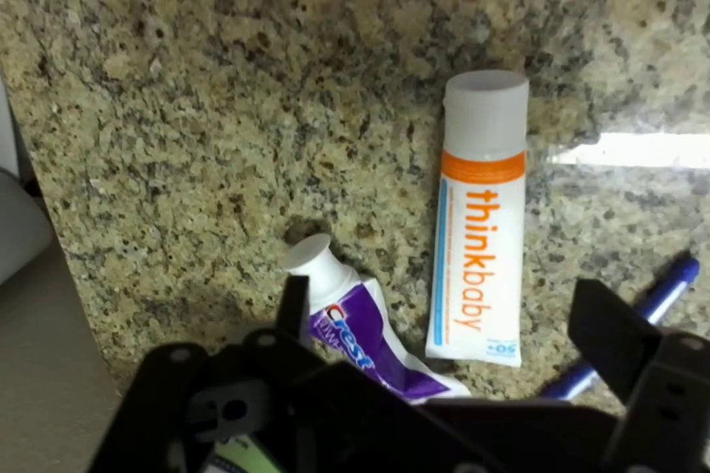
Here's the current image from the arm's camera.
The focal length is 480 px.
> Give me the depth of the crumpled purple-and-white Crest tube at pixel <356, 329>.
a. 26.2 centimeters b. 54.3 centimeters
a
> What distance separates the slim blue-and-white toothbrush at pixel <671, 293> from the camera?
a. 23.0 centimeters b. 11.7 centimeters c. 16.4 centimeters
a
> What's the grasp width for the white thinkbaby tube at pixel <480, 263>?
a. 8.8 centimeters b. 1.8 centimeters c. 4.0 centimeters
c
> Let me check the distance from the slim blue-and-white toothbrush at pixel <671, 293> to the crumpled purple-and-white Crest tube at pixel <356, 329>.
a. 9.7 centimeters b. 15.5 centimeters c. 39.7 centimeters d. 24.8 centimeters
b
